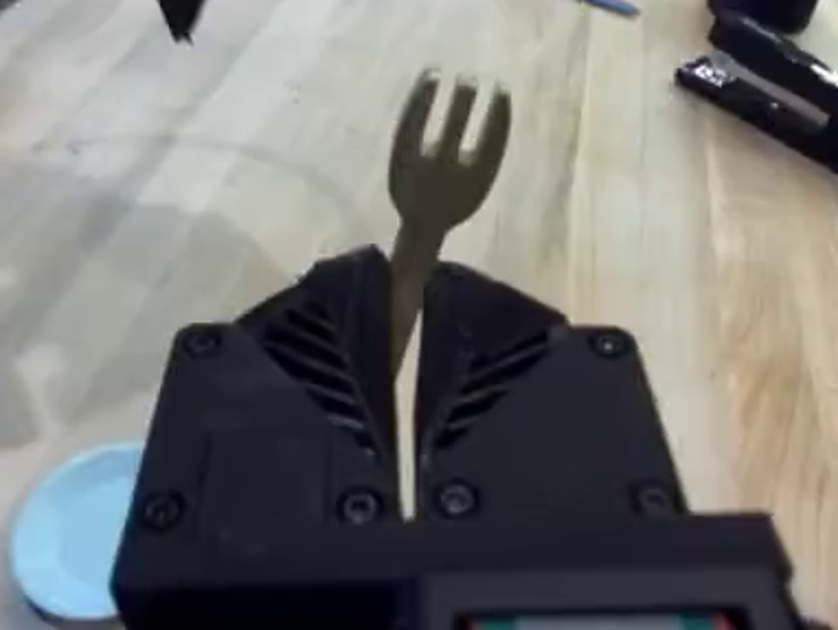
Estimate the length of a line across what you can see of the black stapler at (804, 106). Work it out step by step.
Real size ≈ 5.8 cm
Opposite edges: (785, 141), (827, 67)
Size in pixels = √((827 − 785)² + (141 − 67)²) = 85 px
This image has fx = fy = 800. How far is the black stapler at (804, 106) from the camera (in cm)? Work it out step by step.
Depth = focal length × real size ÷ size in pixels = 800 × 5.8 ÷ 85 = 54.6 cm
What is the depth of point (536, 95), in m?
0.63
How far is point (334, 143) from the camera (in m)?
0.57
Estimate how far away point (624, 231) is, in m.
0.51
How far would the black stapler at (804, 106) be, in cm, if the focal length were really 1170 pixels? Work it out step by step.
Depth = focal length × real size ÷ size in pixels = 1170 × 5.8 ÷ 85 = 79.8 cm
